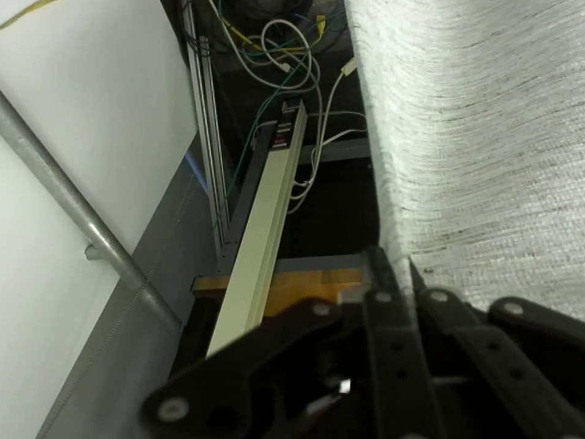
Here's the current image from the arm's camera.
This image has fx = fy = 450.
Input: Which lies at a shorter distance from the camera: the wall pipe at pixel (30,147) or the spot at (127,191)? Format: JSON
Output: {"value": "wall pipe at pixel (30,147)"}
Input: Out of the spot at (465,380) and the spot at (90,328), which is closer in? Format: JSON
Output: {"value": "spot at (465,380)"}
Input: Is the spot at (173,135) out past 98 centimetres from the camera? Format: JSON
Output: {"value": true}
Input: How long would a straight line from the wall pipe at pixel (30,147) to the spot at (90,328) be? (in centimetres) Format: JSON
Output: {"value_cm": 38.8}
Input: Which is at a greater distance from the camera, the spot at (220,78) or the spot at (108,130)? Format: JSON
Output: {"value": "spot at (220,78)"}
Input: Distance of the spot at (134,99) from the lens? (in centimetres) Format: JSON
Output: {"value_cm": 114.5}
